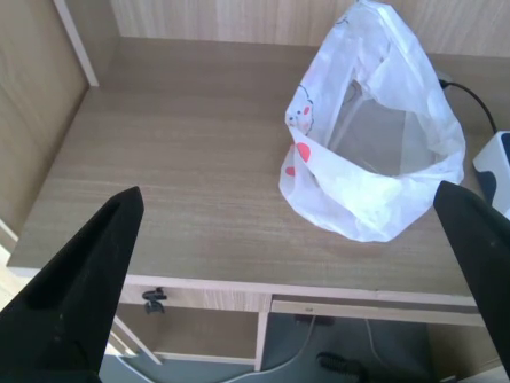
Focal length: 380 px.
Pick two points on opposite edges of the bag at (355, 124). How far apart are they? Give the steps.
Physical span ≈ 23.5 cm
Endpoints: (309, 67), (426, 210)
Span in the image = √((426 - 309)² + (210 - 67)²) = 185 px
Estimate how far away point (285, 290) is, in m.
0.446
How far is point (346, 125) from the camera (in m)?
0.568
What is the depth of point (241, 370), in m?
1.041
